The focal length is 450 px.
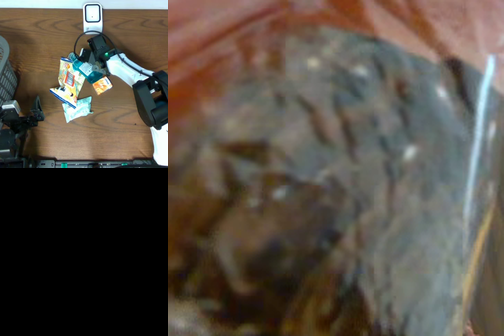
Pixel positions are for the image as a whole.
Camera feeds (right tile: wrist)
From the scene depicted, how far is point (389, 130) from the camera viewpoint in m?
0.077

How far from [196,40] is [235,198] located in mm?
25

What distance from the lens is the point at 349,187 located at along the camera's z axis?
74 millimetres

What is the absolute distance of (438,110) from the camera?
0.081m

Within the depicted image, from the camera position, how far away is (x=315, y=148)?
0.072 m

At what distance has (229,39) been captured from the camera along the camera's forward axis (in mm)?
72

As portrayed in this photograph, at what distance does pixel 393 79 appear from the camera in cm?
7.8

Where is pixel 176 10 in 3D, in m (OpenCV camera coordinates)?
(-0.024, -0.024, 0.071)

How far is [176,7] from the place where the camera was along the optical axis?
0.071 m

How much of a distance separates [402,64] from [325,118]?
0.058 ft

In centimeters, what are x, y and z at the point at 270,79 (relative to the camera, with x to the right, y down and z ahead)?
(-1.0, -1.4, 7.2)

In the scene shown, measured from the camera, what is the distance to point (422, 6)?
0.081 meters
